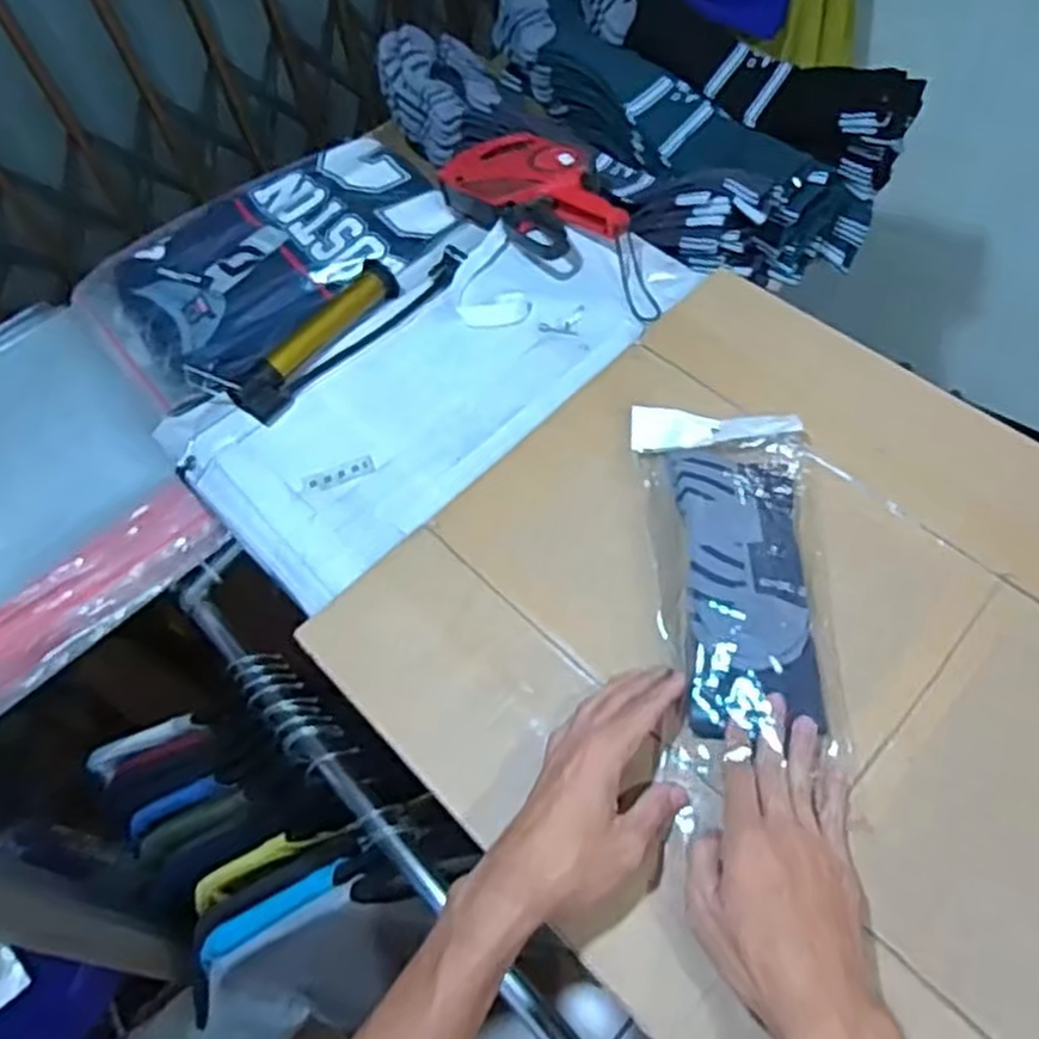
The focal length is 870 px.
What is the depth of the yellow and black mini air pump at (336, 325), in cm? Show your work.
Endpoints: (245, 411), (454, 245)
Real span ≈ 25.1 cm
Span in the image = sqrt((454 - 245)^2 + (411 - 245)^2) = 267 px
Depth = focal length * real span / span in the image = 870 * 25.1 / 267 = 81.8 cm
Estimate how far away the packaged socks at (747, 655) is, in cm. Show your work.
Endpoints: (644, 406), (685, 848)
Real span ≈ 31.7 cm
Span in the image = sqrt((685 - 644)^2 + (848 - 406)^2) = 444 px
Depth = focal length * real span / span in the image = 870 * 31.7 / 444 = 62.1 cm
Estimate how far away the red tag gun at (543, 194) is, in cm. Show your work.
Endpoints: (440, 167), (629, 228)
Real span ≈ 20.5 cm
Span in the image = sqrt((629 - 440)^2 + (228 - 167)^2) = 199 px
Depth = focal length * real span / span in the image = 870 * 20.5 / 199 = 89.6 cm
